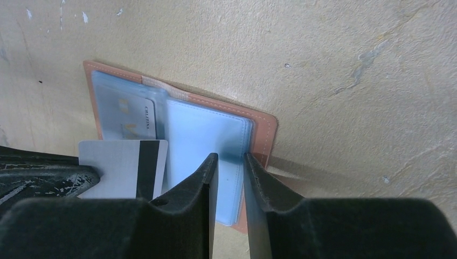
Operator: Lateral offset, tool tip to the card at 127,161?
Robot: About 6.9 centimeters to the left.
